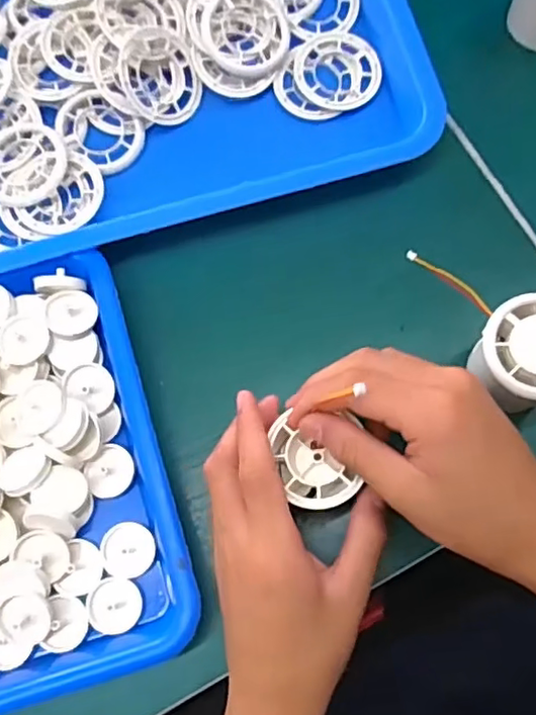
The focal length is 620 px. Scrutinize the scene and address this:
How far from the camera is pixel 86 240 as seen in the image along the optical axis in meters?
0.392

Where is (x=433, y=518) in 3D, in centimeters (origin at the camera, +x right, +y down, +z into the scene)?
(7.6, 7.5, 28.0)

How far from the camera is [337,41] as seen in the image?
0.436 m

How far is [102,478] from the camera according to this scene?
37.4 cm

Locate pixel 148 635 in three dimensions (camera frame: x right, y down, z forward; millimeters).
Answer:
(-66, 154, 337)

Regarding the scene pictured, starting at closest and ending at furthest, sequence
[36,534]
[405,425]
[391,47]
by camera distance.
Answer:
[405,425] → [36,534] → [391,47]

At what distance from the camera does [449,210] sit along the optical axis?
43.0cm

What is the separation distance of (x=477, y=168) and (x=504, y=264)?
6.6 centimetres

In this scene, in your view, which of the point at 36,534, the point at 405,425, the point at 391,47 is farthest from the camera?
the point at 391,47

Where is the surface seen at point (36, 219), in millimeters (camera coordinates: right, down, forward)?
(-147, -86, 414)

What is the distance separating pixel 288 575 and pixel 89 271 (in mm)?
219

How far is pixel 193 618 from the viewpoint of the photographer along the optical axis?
32.9cm

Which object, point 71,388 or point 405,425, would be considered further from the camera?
point 71,388

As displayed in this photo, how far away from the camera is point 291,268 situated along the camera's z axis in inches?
17.85

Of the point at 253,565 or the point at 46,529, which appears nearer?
the point at 253,565

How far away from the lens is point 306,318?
0.459 m

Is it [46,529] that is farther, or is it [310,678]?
[46,529]

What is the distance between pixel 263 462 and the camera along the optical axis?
0.310 metres

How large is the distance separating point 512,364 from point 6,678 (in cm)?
32.7

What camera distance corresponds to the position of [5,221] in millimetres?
417

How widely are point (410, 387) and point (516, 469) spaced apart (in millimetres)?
59

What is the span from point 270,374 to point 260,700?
0.229m

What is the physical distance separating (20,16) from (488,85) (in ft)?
1.084
